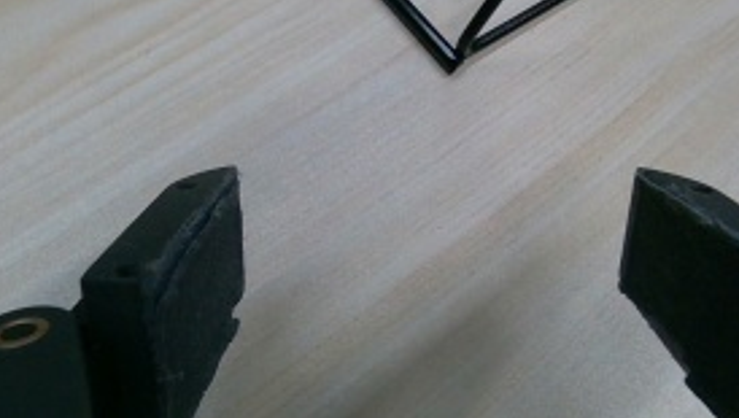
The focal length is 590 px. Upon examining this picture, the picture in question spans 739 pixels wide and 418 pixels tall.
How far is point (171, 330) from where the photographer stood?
0.07m

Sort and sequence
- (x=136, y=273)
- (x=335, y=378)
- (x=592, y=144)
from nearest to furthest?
(x=136, y=273), (x=335, y=378), (x=592, y=144)

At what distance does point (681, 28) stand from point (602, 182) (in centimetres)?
5.9

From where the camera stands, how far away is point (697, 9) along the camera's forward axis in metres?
0.17

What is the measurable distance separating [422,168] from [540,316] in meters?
0.04

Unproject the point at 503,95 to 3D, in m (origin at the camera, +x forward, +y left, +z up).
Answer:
(0.149, -0.035, 0.029)

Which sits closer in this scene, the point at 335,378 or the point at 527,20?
the point at 335,378

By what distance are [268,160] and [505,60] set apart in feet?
0.22

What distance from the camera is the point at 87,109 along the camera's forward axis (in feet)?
0.45

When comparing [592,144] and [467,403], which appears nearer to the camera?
[467,403]

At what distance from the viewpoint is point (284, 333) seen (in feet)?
0.41

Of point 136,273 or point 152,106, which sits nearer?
point 136,273

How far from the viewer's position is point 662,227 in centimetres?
8.7

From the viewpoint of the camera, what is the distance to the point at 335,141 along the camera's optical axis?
0.14 m

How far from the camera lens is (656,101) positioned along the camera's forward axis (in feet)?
0.50

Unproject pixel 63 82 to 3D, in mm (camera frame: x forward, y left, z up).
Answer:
(139, 73, 30)

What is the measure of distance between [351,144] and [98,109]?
6.0 cm

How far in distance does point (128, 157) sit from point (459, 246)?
78 millimetres

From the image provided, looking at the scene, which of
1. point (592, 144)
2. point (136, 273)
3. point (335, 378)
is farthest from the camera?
point (592, 144)

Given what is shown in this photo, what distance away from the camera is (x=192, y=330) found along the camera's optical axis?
7.9cm

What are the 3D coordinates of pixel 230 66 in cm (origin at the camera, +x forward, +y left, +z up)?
(14.5, 3.5, 3.6)

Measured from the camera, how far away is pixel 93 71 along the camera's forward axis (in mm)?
141

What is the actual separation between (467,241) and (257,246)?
47 mm
